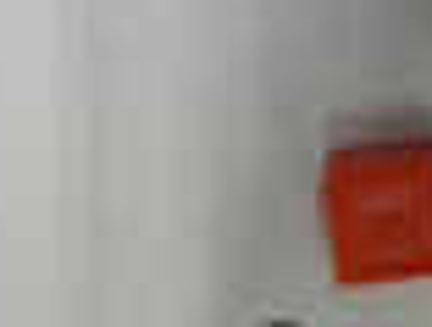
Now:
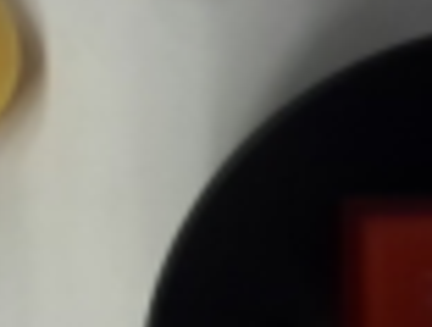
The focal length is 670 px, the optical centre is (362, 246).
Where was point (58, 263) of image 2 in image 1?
out of view
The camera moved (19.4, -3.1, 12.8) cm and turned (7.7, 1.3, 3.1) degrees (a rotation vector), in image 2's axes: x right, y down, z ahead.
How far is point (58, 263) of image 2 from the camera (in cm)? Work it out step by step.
Same point in image 1: out of view, so can't triangulate
Depth ~ 21.2 cm
